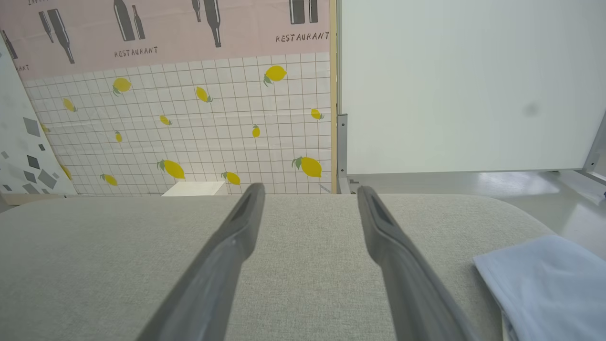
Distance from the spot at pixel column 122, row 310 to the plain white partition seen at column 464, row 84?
1187 millimeters

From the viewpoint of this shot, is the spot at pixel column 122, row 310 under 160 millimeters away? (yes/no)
no

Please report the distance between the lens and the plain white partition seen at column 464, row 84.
925 millimeters

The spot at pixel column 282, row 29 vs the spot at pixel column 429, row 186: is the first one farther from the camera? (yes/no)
no

